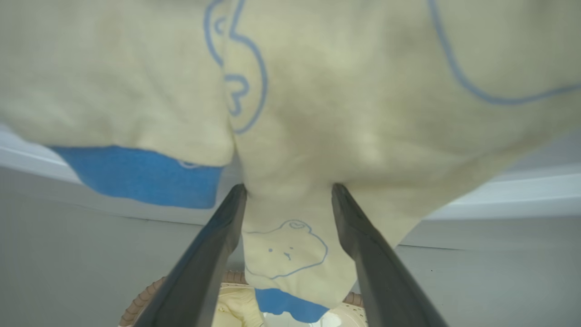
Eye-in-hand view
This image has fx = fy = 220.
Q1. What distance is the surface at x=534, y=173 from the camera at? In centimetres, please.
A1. 9.9 cm

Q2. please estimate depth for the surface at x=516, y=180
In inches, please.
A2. 4.1 in

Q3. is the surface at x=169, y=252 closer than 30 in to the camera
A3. Yes

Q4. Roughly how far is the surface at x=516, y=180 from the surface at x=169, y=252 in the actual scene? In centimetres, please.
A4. 35.5 cm

